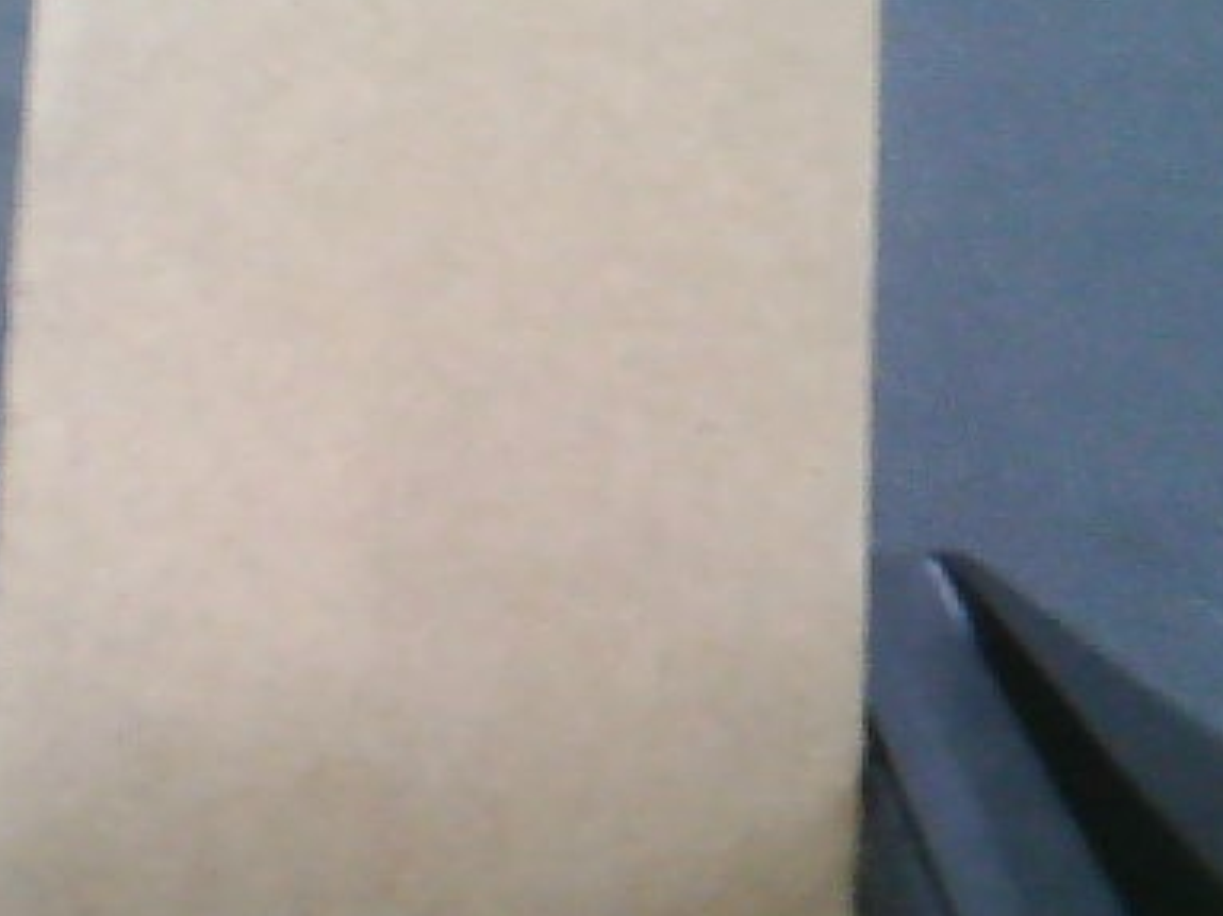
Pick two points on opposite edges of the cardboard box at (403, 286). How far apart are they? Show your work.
Real size ~ 4.8 cm
Edge pixels: (10, 278), (872, 297)
Apparent size = sqrt((872 - 10)**2 + (297 - 278)**2) = 862 px
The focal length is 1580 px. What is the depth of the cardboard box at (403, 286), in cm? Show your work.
Depth = focal length * real size / apparent size = 1580 * 4.8 / 862 = 8.8 cm
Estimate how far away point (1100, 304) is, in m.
0.616
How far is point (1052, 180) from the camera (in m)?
0.686
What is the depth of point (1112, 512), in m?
0.527
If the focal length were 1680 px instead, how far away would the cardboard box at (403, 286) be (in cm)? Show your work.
Depth = focal length * real size / apparent size = 1680 * 4.8 / 862 = 9.4 cm
